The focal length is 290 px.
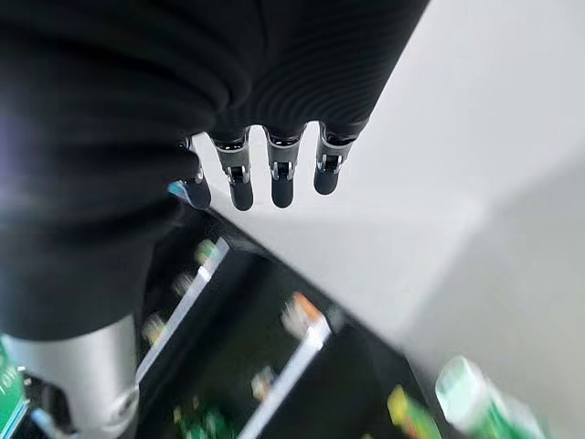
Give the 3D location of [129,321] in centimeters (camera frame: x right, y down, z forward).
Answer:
(-3.3, 1.9, 6.3)

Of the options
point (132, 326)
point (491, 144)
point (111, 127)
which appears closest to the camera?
point (111, 127)

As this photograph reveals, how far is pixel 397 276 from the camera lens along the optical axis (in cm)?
72.1

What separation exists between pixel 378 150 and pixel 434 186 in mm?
144

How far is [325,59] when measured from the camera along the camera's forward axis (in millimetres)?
64

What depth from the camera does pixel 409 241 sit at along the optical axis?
27.11 inches

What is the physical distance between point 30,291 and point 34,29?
39 mm

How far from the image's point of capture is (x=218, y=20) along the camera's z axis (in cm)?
4.2

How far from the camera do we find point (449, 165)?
0.609 m

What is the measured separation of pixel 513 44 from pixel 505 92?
80mm

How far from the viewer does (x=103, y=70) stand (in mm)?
38

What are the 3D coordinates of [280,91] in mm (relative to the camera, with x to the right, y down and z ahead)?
(0, -35, 72)

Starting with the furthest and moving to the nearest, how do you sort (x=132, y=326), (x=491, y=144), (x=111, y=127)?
(x=491, y=144)
(x=132, y=326)
(x=111, y=127)

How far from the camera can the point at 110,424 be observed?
0.215 feet

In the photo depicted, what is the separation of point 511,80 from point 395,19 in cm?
66.9

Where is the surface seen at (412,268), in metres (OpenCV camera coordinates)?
(0.327, 0.084, 0.703)

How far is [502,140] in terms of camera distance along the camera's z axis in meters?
0.569

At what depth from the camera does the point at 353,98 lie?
80mm

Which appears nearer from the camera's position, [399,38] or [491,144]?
[399,38]

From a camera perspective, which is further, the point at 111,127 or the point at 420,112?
the point at 420,112

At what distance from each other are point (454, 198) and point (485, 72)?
0.244 m

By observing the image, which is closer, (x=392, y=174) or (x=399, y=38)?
(x=399, y=38)

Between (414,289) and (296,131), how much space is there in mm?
706
